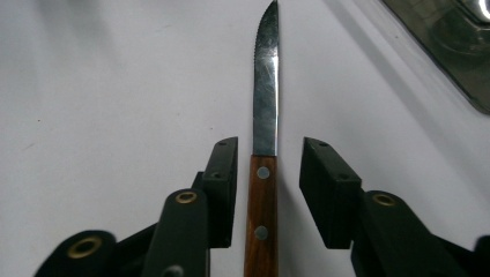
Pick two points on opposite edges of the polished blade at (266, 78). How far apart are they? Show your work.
True size ≈ 1.3 cm
Opposite edges: (254, 78), (277, 78)
Size in the image = 277 − 254 = 23 px
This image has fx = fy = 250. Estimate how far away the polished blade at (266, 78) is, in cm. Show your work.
Depth = focal length × true size ÷ size in the image = 250 × 1.3 ÷ 23 = 14.1 cm
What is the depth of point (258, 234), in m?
0.11
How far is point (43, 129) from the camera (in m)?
0.15
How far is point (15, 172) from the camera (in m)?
0.14
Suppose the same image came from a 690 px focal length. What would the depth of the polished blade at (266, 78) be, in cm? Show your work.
Depth = focal length × true size ÷ size in the image = 690 × 1.3 ÷ 23 = 39.0 cm
